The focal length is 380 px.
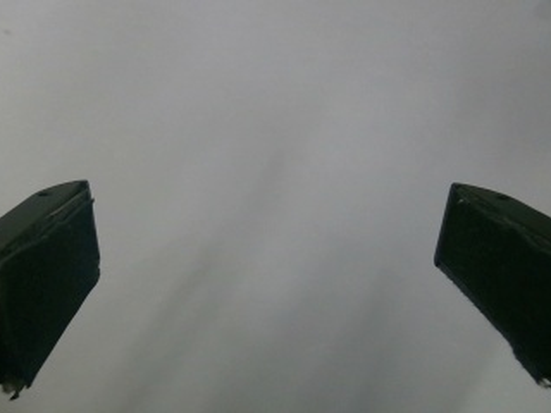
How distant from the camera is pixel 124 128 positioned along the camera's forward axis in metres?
0.193

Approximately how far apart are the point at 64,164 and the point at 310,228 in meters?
0.132

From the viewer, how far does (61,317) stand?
74 millimetres

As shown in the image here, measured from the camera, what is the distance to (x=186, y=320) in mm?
179

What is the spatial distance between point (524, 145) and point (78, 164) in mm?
239

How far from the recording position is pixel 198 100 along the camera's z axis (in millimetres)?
200

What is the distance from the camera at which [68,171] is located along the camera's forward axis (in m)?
0.186

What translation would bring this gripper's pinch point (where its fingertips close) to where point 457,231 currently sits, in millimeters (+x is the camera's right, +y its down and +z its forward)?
(43, 4, -20)

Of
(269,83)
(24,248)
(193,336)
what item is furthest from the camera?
(269,83)

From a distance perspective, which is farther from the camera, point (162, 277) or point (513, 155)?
point (513, 155)

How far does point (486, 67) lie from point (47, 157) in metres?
0.244

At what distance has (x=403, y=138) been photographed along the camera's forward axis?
0.679 ft

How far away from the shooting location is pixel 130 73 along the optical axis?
0.650 feet

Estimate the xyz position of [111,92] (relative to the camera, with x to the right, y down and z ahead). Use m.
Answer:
(-0.089, -0.062, 0.195)

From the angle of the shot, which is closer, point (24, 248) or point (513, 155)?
point (24, 248)

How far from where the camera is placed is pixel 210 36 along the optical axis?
0.206 metres

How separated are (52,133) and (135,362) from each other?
12.6cm

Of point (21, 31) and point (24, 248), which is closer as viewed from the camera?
point (24, 248)

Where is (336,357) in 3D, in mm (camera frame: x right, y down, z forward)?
(29, 73, 184)

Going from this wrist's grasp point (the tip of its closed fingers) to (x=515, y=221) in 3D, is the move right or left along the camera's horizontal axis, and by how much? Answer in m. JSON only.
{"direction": "right", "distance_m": 0.047}

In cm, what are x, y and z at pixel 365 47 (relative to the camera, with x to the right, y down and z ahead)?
(5.0, -8.9, 21.3)

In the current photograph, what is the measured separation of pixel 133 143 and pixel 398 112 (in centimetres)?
14.4

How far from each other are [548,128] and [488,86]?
0.129 feet

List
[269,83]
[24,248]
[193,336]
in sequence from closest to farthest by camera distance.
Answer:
[24,248] < [193,336] < [269,83]

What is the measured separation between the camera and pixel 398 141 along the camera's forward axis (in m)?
0.206

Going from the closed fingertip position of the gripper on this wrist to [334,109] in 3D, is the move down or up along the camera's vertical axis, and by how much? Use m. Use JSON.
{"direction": "up", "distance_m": 0.055}

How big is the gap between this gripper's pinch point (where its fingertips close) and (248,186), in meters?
0.085
